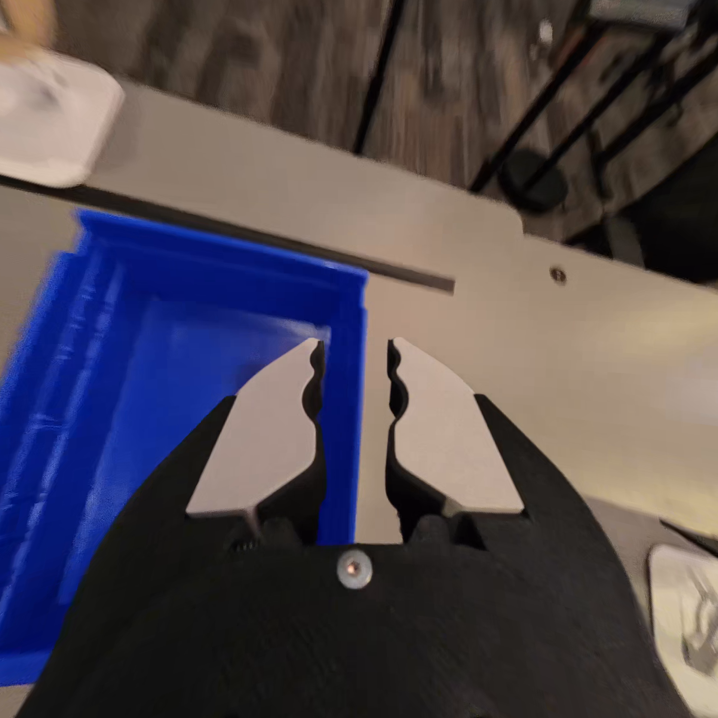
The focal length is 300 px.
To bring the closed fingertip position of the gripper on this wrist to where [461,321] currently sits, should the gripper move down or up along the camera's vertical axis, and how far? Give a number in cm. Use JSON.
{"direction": "up", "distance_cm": 4.3}

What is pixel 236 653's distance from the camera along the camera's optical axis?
41 millimetres

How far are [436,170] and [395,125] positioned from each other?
12.06 inches

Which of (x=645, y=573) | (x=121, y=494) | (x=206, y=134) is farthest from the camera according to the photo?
(x=645, y=573)

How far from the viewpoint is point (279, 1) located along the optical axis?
1.533 m

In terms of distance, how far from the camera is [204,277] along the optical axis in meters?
0.269

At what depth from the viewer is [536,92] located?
6.304 ft

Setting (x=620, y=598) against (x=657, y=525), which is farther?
(x=657, y=525)

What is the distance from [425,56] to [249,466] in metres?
2.443

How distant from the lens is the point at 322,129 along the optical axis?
137.0 centimetres

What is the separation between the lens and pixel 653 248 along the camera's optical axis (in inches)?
32.86

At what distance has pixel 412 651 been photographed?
1.64 inches

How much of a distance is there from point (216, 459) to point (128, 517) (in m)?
0.019

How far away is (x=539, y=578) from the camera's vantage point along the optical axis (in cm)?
5.2

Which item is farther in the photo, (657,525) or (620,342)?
(620,342)

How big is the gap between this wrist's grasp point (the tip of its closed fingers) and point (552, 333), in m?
0.444

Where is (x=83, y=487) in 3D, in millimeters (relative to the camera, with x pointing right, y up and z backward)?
(-217, -102, -237)

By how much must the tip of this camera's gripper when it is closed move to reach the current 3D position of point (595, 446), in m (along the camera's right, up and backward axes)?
(0.340, -0.132, -0.286)

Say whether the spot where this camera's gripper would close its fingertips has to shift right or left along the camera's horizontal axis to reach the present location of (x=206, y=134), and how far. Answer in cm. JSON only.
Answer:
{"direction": "left", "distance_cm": 18.5}

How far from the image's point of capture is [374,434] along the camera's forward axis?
32.5 cm

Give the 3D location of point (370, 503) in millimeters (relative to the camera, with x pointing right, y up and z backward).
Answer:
(11, -146, -305)

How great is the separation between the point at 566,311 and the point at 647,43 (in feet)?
12.605

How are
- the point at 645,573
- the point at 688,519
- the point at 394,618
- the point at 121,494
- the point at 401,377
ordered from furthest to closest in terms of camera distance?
the point at 688,519, the point at 645,573, the point at 121,494, the point at 401,377, the point at 394,618

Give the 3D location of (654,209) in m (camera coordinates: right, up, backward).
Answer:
(0.725, 0.367, -0.740)

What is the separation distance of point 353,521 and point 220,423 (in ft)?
0.498

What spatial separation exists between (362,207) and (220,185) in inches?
6.88
